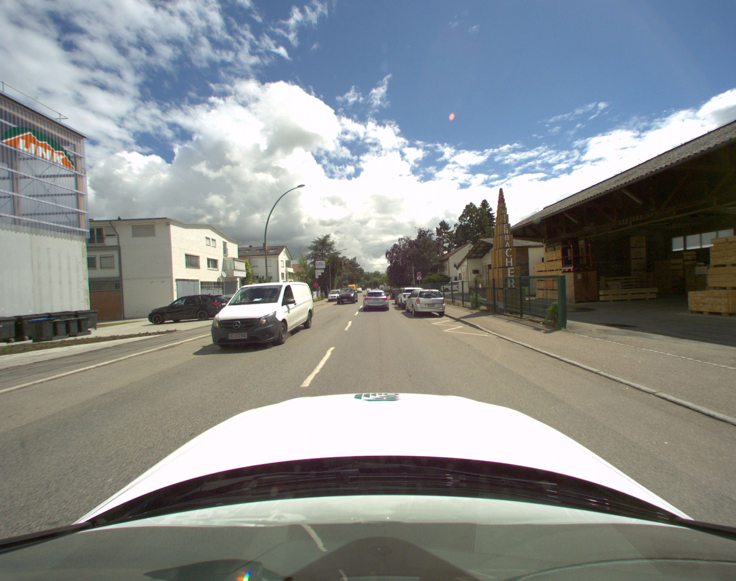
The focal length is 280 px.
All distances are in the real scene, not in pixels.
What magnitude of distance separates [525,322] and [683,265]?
19528mm

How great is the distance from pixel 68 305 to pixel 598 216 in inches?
1324

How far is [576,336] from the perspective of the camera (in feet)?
25.0

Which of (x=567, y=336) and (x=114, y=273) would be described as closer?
(x=567, y=336)

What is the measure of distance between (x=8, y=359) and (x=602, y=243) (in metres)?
33.7

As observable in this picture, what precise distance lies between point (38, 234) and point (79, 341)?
9800 millimetres

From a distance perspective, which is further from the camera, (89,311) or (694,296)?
(89,311)

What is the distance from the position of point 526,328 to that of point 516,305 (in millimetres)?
4993

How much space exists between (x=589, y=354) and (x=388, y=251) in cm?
6151

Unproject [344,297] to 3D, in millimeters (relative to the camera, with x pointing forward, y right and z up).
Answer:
(29752, -3084, -926)

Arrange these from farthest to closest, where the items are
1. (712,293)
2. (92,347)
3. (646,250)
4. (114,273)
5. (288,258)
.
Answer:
(288,258)
(114,273)
(646,250)
(712,293)
(92,347)

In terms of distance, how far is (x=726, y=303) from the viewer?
9789mm

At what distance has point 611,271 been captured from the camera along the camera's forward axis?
74.0ft

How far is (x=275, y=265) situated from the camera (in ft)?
199

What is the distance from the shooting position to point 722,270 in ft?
34.6

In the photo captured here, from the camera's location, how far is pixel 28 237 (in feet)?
49.6

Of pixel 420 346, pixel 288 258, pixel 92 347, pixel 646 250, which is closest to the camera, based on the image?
pixel 420 346

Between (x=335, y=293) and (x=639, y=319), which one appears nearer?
(x=639, y=319)

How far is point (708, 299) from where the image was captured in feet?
33.7

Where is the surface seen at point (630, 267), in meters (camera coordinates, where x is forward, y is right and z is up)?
(21.98, 20.50, 1.72)

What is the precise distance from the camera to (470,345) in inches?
285

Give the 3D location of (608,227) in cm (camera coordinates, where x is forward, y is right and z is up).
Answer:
(1651, 1409, 365)

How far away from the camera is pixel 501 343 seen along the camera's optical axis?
7565mm
